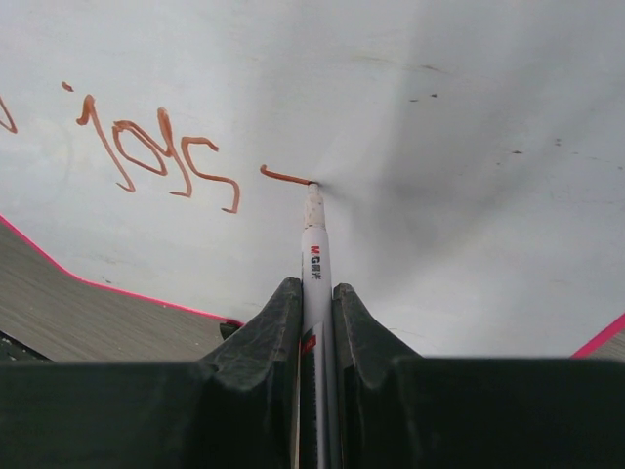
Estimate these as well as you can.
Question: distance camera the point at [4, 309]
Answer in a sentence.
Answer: Seen from the camera, the point at [4, 309] lies at a depth of 48.2 cm.

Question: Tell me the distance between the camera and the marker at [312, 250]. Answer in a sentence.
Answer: The z-distance from the camera to the marker at [312, 250] is 14.3 cm.

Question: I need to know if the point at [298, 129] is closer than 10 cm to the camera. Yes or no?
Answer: no

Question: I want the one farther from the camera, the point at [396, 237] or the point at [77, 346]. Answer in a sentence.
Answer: Of the point at [396, 237] and the point at [77, 346], the one farther from the camera is the point at [77, 346].

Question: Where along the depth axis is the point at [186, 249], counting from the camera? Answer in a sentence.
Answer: The picture puts the point at [186, 249] at a depth of 28.2 cm.

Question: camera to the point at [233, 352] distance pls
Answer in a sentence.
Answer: The depth of the point at [233, 352] is 8.4 cm.

